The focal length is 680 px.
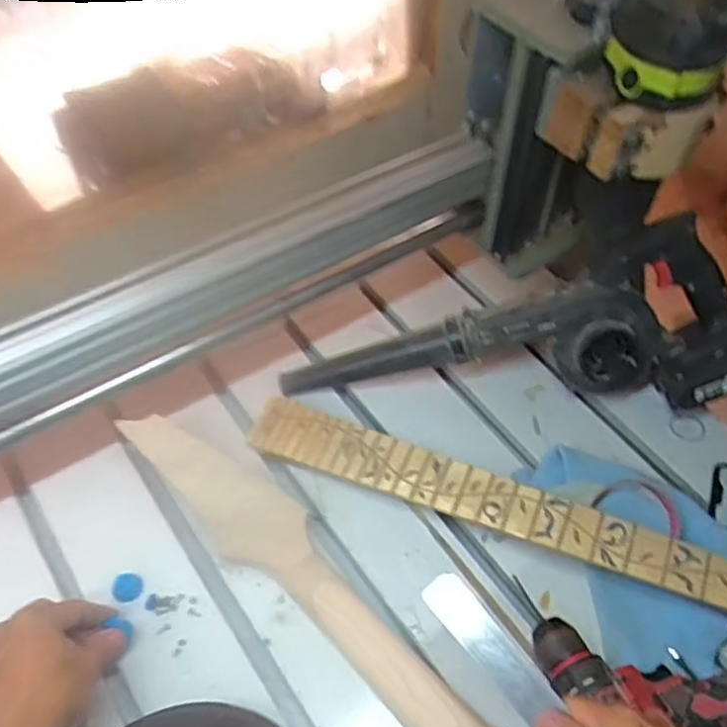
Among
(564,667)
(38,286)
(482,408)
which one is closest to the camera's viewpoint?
(564,667)

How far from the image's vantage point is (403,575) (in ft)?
1.911

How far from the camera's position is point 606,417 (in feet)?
2.257

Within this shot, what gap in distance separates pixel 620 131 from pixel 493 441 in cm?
31.7

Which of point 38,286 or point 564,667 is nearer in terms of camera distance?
point 564,667

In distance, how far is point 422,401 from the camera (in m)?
0.732

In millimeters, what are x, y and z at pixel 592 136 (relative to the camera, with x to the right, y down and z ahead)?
(169, -165, 507)

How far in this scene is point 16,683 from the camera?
1.381 feet

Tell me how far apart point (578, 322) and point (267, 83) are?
52.9 cm

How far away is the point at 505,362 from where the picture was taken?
0.735m

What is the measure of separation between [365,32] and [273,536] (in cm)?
67.2

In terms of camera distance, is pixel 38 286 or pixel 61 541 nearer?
pixel 61 541

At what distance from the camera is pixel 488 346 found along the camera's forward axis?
0.646 metres

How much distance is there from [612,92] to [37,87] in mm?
937

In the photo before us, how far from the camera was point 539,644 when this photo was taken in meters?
0.528

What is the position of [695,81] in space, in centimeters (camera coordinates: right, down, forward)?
(22.4, -18.7, 46.3)

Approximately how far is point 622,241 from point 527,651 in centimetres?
37.5

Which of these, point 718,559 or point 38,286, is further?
point 38,286

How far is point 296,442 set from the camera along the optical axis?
0.641 meters

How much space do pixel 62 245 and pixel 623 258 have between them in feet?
1.994

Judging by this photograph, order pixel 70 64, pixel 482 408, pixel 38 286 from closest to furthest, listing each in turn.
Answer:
1. pixel 482 408
2. pixel 38 286
3. pixel 70 64

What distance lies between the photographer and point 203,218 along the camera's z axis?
90.2 cm

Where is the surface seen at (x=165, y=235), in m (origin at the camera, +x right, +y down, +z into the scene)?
(-0.245, -0.156, 0.880)
